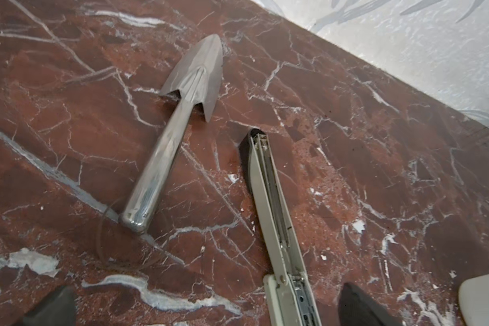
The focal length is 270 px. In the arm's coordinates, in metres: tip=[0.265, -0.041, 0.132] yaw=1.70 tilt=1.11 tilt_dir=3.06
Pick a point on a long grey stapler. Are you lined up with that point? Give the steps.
Long grey stapler: pixel (276, 231)
Going straight down, the gripper lands at: (133, 322)
Offset right in the picture ≈ 0.113 m
Offset up in the picture ≈ 0.066 m
Picture right, in the arm's axes = (cos(yaw), sin(yaw)) = (cos(1.70), sin(1.70)) = (-0.129, 0.992)
Picture up, in the arm's axes = (-sin(yaw), cos(yaw)) = (-0.992, -0.129)
Move = offset right · picture right + offset up · picture up = 0.113 · (-0.129, 0.992) + 0.066 · (-0.992, -0.129) = (-0.080, 0.104) m
New position = tip + move = (0.265, -0.041) + (-0.080, 0.104) = (0.185, 0.063) m
Length of the move = √((-0.080)² + 0.104²) = 0.131 m
Lined up (within 0.02 m)? 0.131 ≥ 0.02, so no
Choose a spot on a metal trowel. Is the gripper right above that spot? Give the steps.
Metal trowel: pixel (177, 140)
Going straight down, the gripper lands at: (133, 322)
Offset right in the picture ≈ 0.014 m
Offset up in the picture ≈ 0.133 m
Picture right, in the arm's axes = (cos(yaw), sin(yaw)) = (cos(1.70), sin(1.70)) = (-0.129, 0.992)
Picture up, in the arm's axes = (-sin(yaw), cos(yaw)) = (-0.992, -0.129)
Move = offset right · picture right + offset up · picture up = 0.014 · (-0.129, 0.992) + 0.133 · (-0.992, -0.129) = (-0.134, -0.003) m
New position = tip + move = (0.265, -0.041) + (-0.134, -0.003) = (0.131, -0.044) m
Length of the move = √((-0.134)² + (-0.003)²) = 0.134 m
Lined up (within 0.02 m)? 0.134 ≥ 0.02, so no
